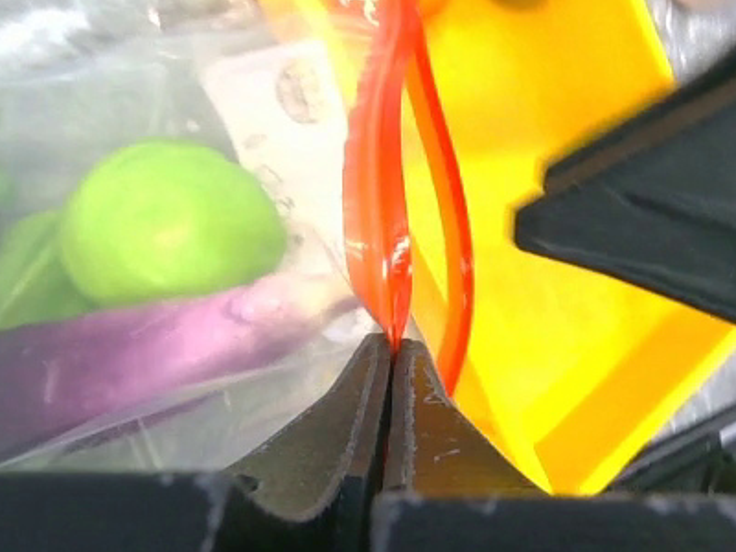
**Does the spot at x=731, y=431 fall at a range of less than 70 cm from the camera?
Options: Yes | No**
Yes

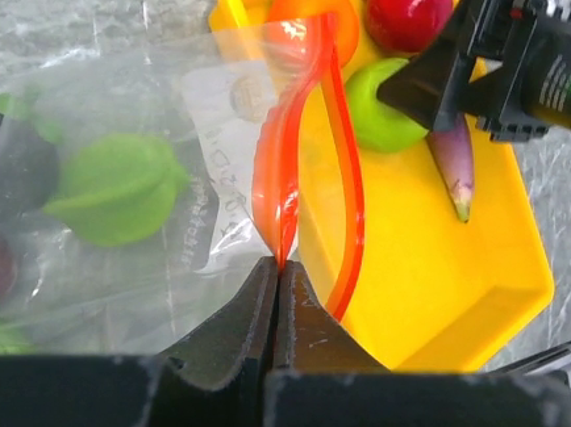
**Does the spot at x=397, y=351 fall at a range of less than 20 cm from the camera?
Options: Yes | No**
No

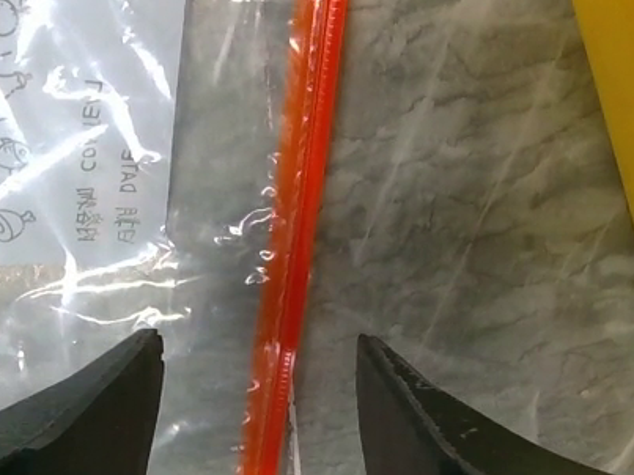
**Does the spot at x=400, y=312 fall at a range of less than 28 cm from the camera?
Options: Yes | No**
Yes

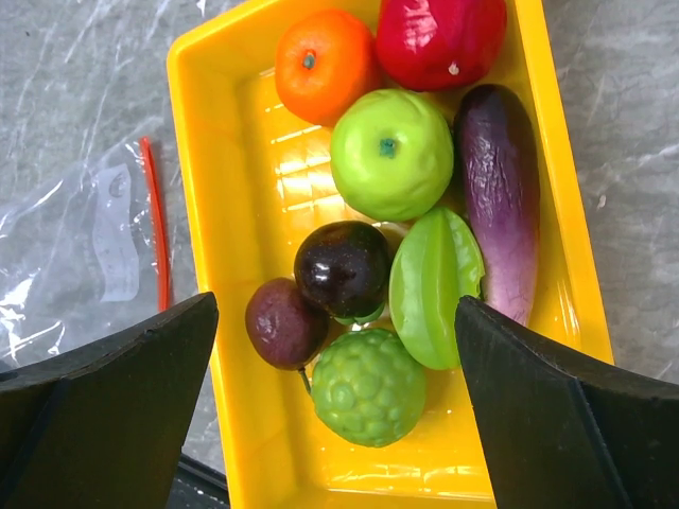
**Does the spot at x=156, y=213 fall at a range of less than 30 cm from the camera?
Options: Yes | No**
No

